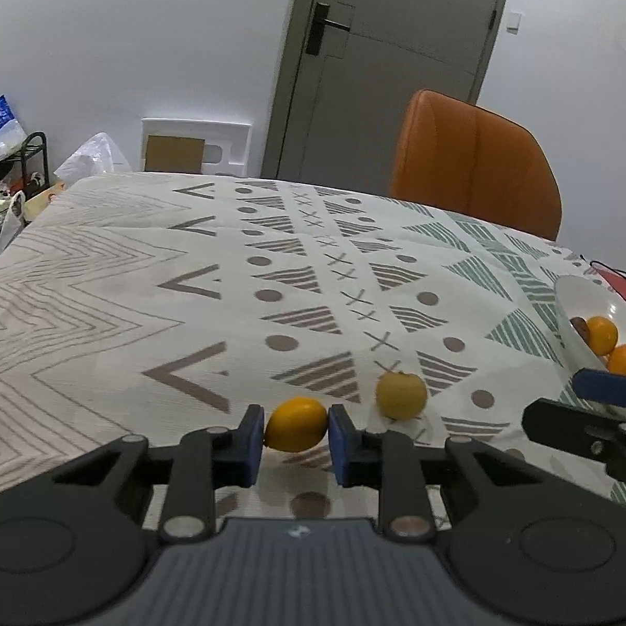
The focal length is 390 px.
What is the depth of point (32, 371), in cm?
16.7
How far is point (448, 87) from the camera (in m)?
1.380
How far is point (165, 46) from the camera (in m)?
1.168
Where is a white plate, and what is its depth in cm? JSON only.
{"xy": [583, 297], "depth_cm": 31.9}
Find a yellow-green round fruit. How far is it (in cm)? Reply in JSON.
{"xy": [401, 393], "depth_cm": 19.0}
